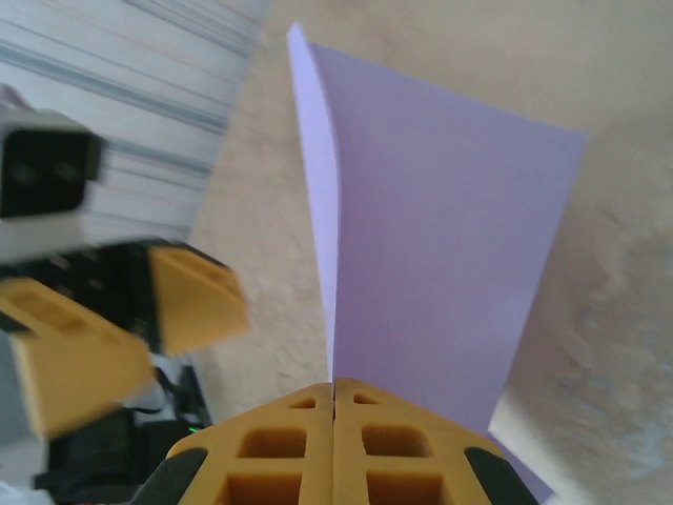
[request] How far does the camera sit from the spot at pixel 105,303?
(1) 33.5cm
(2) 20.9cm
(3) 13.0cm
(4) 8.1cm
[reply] 2
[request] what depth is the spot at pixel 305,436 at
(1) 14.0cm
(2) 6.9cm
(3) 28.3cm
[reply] 2
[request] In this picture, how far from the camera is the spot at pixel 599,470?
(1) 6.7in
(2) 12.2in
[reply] 1
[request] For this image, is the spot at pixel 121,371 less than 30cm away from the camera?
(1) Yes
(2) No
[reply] 1
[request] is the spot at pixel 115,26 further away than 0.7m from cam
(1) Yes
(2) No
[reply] 2
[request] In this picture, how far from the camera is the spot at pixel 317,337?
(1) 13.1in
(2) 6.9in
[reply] 1
